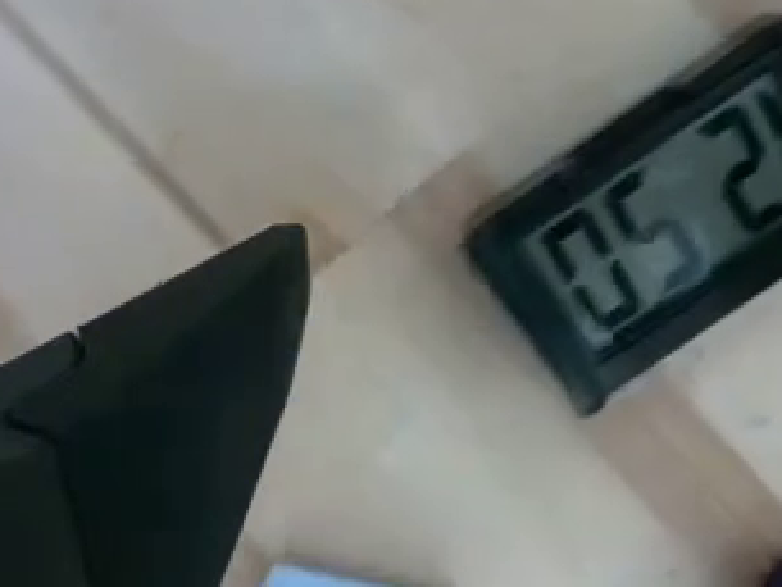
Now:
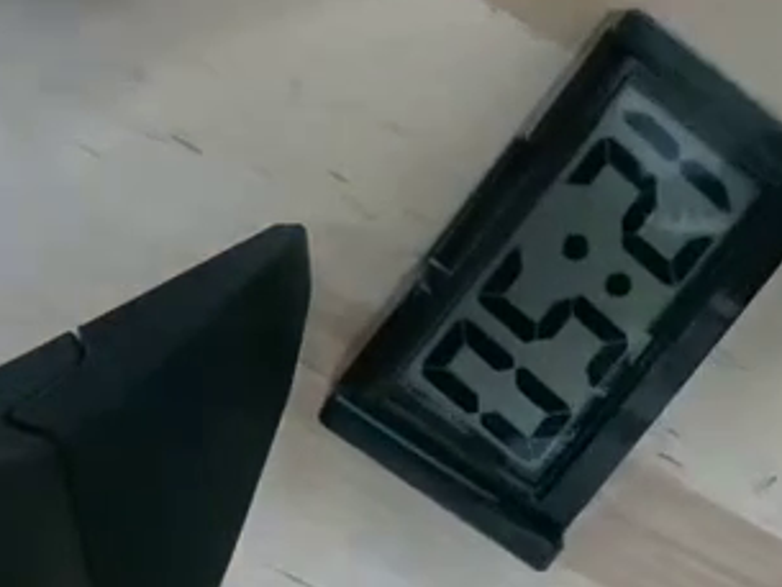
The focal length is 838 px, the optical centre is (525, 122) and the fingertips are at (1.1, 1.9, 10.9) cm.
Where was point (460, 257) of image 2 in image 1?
[596, 163]
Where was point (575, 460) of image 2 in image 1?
[632, 345]
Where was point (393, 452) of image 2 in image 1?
[498, 292]
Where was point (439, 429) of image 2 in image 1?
[540, 285]
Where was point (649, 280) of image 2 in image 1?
[734, 224]
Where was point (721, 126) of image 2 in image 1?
out of view
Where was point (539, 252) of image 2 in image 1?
[658, 177]
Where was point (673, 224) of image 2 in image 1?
[765, 187]
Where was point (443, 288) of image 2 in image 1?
[576, 181]
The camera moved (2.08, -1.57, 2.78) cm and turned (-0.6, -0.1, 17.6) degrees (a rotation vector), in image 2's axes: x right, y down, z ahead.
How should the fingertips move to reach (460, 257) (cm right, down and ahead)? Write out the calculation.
Same point in image 1: (596, 163)
Lens distortion: small
With the camera's turn undone = (596, 163) rotated by (0.6, 0.1, -17.6) degrees = (605, 131)
Shift in x = 605 - 460 = 145 px
Pixels from centre = 605 - 525 = 80 px
Depth = (focal length × move right - pixels from centre × move ahead) / shift = (838 × 2.08 - 80 × 2.78) / 145 = (1743.04 - 222.4) / 145 = 1520.64 / 145 = 10.5 cm
Right of the camera = (x - centre x) × depth / focal length = (460 - 525) × 10.5 / 838 = -0.8 cm
Down from the camera = (y - centre y) × depth / focal length = (257 - 122) × 10.5 / 838 = 1.7 cm
From the fingertips = (right, down, depth) - fingertips = (-0.8, 1.7, 10.5) - (1.1, 1.9, 10.9) = (-1.9, -0.2, -0.4) cm
Would the fingertips close on that exact spot? yes
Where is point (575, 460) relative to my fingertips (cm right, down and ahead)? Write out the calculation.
Same point in image 1: (632, 345)
Lens distortion: small
With the camera's turn undone = (632, 345) rotated by (0.6, 0.1, -17.6) degrees = (694, 293)
Shift in y = 293 - 460 = -167 px
Pixels from centre = 293 - 122 = 171 px
Depth = (focal length × move down - pixels from centre × move ahead) / shift = (838 × (-1.57) - 171 × 2.78) / (-167) = (-1315.66 - 475.38) / (-167) = -1791.04 / (-167) = 10.7 cm
Right of the camera = (x - centre x) × depth / focal length = (575 - 525) × 10.7 / 838 = 0.6 cm
Down from the camera = (y - centre y) × depth / focal length = (460 - 122) × 10.7 / 838 = 4.3 cm
From the fingertips = (right, down, depth) - fingertips = (0.6, 4.3, 10.7) - (1.1, 1.9, 10.9) = (-0.5, 2.4, -0.2) cm
Would the fingertips close on that exact spot? no
